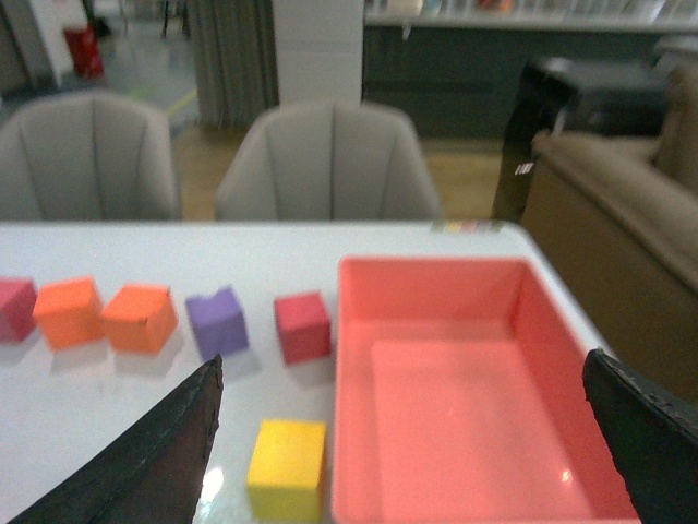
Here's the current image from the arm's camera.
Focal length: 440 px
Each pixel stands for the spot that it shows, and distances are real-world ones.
[request] Checking: how far is point (350, 265) from point (370, 338)?
[reply] 102 mm
[request] What is the depth value of point (86, 333)?
[reply] 550 mm
[request] Is point (31, 286) located more distant from the camera compared to point (163, 430)? (Y/N)
[reply] Y
[request] Give me the depth of point (339, 455).
[reply] 328 mm
[request] Distance of point (370, 338) from the lens?
[reply] 571 mm
[request] From the camera, how far is point (350, 265)?
[reply] 547 mm
[request] How far away does point (662, 242) sit from the point where this was shot?
[reply] 1043 mm
[request] Give the 3D distance separating point (163, 430) and point (86, 333).
[reply] 565 mm
